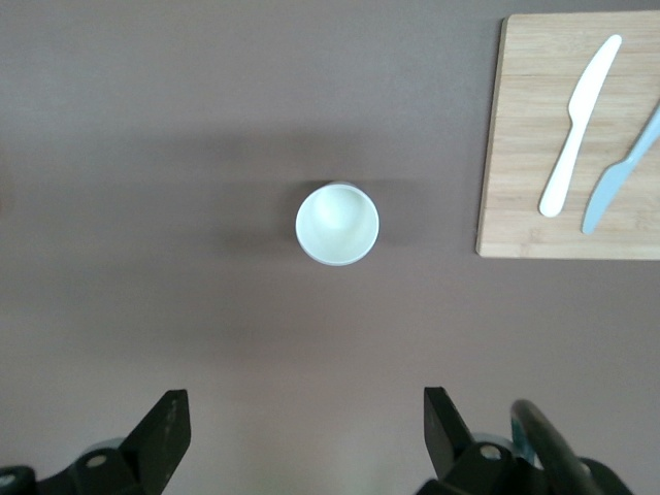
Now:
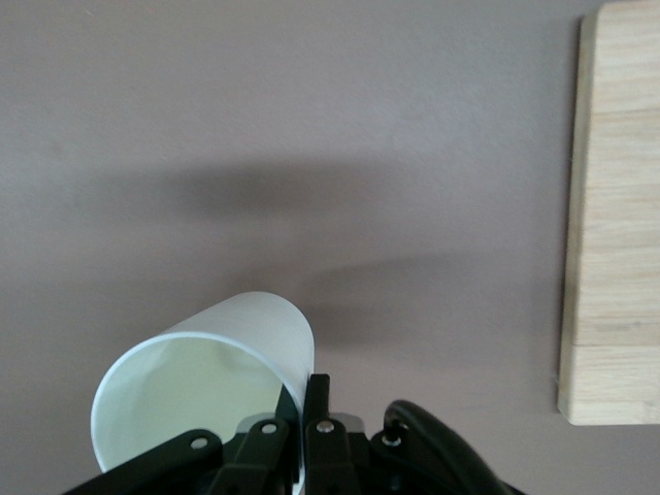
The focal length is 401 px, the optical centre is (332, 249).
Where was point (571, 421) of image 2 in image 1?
[480, 254]
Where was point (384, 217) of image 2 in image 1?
[384, 127]
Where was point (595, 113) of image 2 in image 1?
[503, 75]
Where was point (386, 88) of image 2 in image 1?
[391, 51]
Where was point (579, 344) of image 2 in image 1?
[487, 207]
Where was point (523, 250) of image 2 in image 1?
[462, 152]
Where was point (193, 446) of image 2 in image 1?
on the gripper
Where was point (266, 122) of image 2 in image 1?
[322, 66]
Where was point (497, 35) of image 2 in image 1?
[456, 25]
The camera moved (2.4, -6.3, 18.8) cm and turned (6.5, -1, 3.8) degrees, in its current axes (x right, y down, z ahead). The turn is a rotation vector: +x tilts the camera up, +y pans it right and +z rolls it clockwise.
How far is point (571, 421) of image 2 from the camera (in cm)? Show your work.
Same point in image 1: (480, 254)
Lens distortion: small
With the camera's turn undone = (480, 254) rotated by (-6.5, 1, -3.8) degrees = (491, 290)
Parallax in y = 290 - 421 = -131 px
Pixels from centre = 290 - 249 = 41 px
Depth = (focal length · move down - pixels from centre · move ahead) / parallax = (401 · (-6.3) - 41 · 18.8) / (-131) = (-2526.3 - 770.8) / (-131) = -3297.1 / (-131) = 25.2 cm
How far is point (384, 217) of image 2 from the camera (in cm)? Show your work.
Same point in image 1: (384, 127)
Lens distortion: small
With the camera's turn undone = (384, 127) rotated by (-6.5, 1, -3.8) degrees = (383, 172)
Parallax in y = 172 - 217 = -45 px
Pixels from centre = 172 - 249 = -77 px
Depth = (focal length · move down - pixels from centre · move ahead) / parallax = (401 · (-6.3) - (-77) · 18.8) / (-45) = (-2526.3 - (-1447.6)) / (-45) = -1078.7 / (-45) = 24.0 cm
